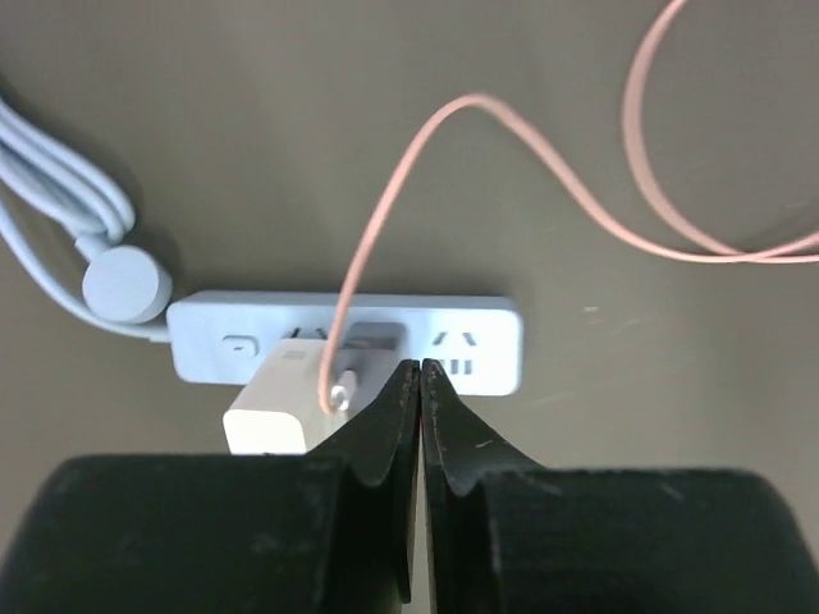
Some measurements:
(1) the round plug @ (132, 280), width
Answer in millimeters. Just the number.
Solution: 37
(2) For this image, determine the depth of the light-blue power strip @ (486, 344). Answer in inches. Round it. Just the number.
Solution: 9
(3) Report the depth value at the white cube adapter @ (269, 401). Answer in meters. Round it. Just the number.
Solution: 0.19
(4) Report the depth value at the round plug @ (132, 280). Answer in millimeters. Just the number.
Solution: 238
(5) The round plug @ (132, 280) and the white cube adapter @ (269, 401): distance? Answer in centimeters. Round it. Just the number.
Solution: 10
